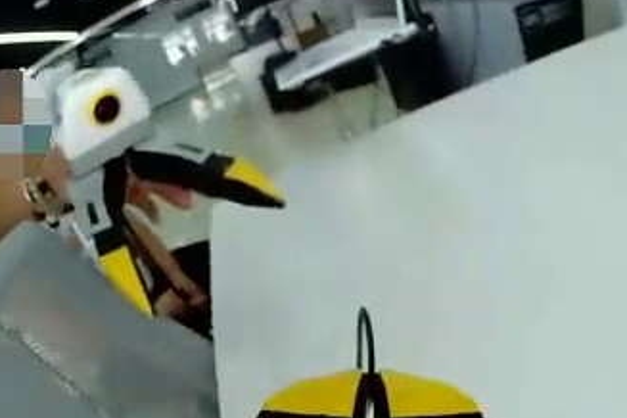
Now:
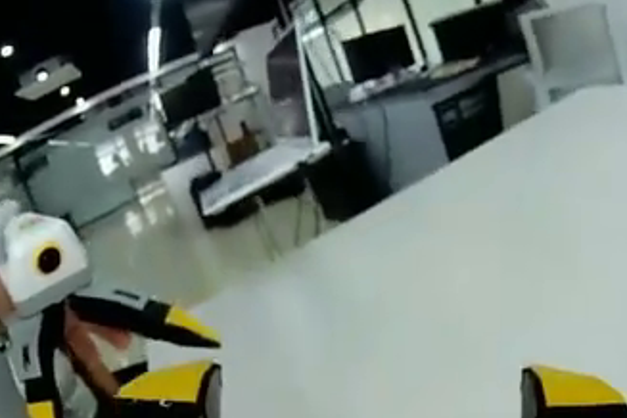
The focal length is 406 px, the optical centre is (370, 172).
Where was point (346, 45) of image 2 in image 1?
out of view
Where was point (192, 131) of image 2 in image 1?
[263, 19]
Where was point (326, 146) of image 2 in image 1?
[413, 28]
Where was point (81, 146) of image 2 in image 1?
[147, 38]
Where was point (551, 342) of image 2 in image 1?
out of view
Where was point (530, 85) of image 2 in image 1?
[615, 0]
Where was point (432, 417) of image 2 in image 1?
[514, 314]
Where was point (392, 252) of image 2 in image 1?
[475, 139]
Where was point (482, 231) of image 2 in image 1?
[570, 128]
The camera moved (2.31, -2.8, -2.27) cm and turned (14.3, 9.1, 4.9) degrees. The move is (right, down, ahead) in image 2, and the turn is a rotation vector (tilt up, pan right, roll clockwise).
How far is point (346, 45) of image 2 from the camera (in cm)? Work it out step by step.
In image 1: out of view, so can't triangulate
Depth ≈ 277.7 cm
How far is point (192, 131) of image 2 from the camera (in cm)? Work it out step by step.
In image 1: (263, 19)
Lens distortion: too large to triangulate
Depth ≈ 387.5 cm
